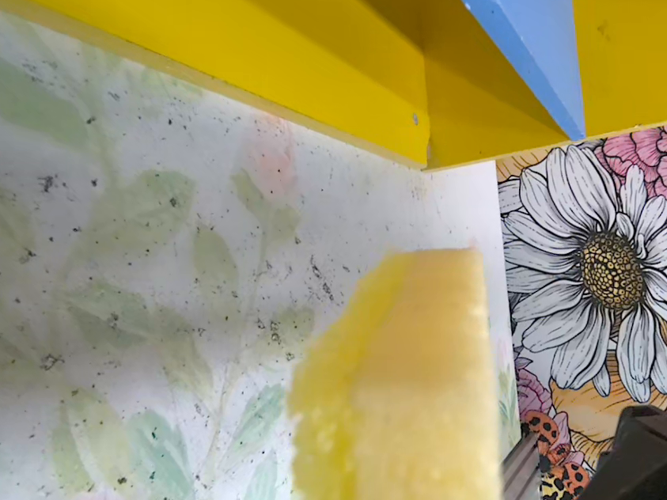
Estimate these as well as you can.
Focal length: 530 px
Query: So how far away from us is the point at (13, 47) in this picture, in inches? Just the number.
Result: 8.1
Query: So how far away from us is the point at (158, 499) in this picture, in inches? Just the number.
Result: 8.9
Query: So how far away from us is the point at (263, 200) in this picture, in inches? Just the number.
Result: 11.8
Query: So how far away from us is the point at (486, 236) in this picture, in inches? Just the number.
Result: 24.5
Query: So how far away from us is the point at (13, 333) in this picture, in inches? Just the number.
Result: 7.6
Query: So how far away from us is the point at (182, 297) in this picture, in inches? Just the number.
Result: 9.8
